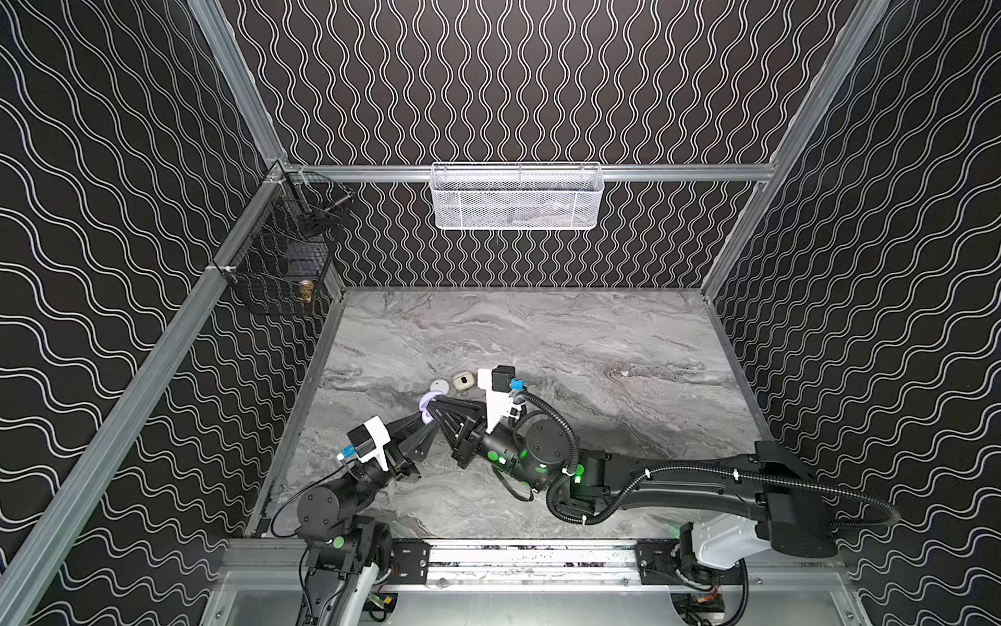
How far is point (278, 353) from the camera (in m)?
0.960
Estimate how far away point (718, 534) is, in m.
0.581
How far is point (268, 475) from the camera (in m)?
0.917
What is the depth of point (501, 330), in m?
1.130
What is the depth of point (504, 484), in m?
0.564
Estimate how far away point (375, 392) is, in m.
1.005
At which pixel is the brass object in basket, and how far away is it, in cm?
(306, 285), 83.7 cm
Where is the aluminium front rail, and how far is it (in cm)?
(458, 567), 76.7 cm
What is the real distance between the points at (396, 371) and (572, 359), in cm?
47.8
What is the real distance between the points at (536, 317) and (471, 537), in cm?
61.0
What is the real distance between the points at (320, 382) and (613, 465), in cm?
80.5
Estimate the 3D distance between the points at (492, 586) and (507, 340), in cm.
58.7
